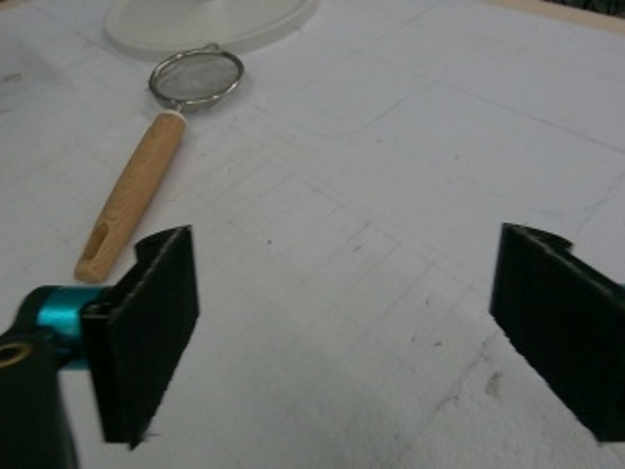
What's the camera's distance to the point at (190, 432)? A rough figure will do.
0.16 m
How far does the camera sit from the point at (159, 286)? A rough figure will do.
0.08 m
Which is nearest the camera out of the point at (541, 311) and the point at (530, 143)?
The point at (541, 311)
Estimate the real-world distance between the point at (541, 311) and the point at (182, 110). A rough figure will do.
0.27 m
What is the Euclidean distance between the point at (159, 286) and the point at (190, 432)? A rough figure will do.
0.10 m
What's the z-distance of the point at (233, 298) from the camera? A rough figure will do.
0.20 m
The point at (407, 32) to the point at (530, 143), how far? A rough figure will do.
0.16 m
